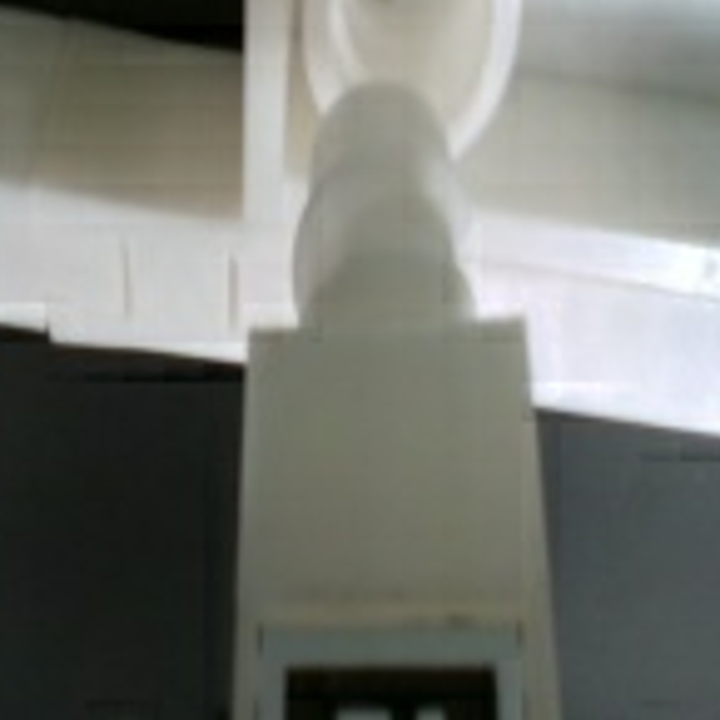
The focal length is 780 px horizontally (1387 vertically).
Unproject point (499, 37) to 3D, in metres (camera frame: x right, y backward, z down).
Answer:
(0.022, -0.124, -0.028)

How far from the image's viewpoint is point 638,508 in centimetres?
22.1

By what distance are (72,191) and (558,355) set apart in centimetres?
9.2

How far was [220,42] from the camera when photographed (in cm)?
16.1

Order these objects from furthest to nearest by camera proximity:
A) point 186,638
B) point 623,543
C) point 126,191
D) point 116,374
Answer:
1. point 186,638
2. point 623,543
3. point 116,374
4. point 126,191

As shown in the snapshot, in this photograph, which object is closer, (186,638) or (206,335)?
(206,335)

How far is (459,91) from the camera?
0.435 feet

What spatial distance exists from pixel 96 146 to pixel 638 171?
100 mm

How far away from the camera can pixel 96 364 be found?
201 mm

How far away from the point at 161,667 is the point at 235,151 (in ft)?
0.462

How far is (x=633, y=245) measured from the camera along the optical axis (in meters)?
0.141

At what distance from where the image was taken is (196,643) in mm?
250

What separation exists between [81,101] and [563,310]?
9.4 centimetres

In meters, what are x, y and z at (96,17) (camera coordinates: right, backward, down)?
(-0.053, -0.158, -0.039)

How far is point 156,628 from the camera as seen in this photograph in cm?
24.8

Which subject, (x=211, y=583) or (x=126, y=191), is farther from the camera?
(x=211, y=583)

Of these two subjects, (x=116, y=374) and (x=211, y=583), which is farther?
(x=211, y=583)

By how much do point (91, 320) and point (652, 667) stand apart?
18.8 centimetres

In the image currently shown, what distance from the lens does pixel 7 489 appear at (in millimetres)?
221

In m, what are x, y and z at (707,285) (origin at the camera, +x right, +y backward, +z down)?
(0.063, -0.145, -0.008)

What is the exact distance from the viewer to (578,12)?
0.152m

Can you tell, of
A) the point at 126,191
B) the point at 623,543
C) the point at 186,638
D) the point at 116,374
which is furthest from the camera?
the point at 186,638

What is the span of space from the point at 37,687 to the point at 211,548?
7.9 cm
